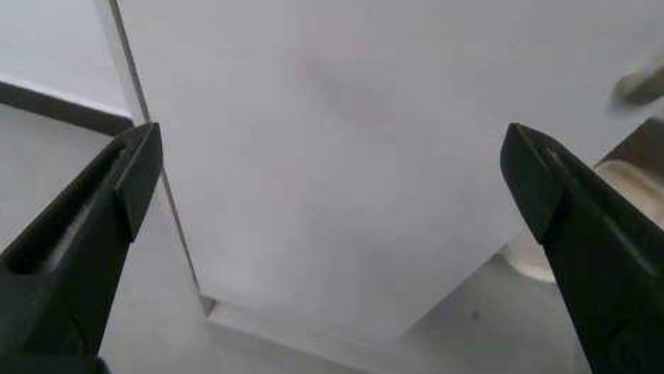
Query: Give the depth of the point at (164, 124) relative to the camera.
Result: Approx. 13.1 inches.
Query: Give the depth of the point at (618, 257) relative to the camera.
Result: Approx. 3.5 inches.
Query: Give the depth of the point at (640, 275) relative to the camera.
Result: Approx. 3.3 inches.
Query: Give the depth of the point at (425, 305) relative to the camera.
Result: Approx. 20.0 inches.
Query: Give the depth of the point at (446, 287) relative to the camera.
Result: Approx. 17.9 inches.
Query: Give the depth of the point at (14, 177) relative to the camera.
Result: Approx. 32.6 inches.
